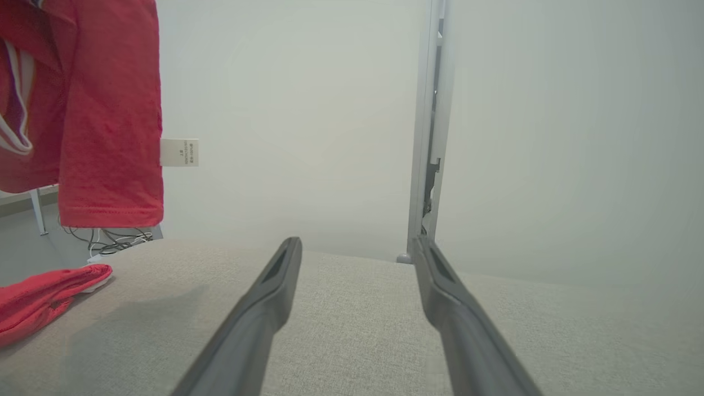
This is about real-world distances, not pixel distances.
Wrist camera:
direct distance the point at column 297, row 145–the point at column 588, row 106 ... 658 mm
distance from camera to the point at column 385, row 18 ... 627 mm
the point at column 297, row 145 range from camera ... 775 mm
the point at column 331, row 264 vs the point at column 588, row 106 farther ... the point at column 588, row 106
